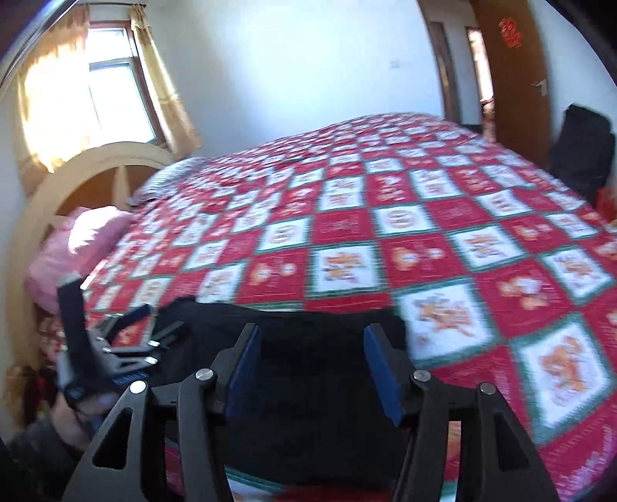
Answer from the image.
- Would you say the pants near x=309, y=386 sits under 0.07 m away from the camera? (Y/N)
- N
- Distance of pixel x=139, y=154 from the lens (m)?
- 1.222 m
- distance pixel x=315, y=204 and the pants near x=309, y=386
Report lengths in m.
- 0.353 m
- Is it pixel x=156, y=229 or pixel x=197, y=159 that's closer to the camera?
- pixel x=156, y=229
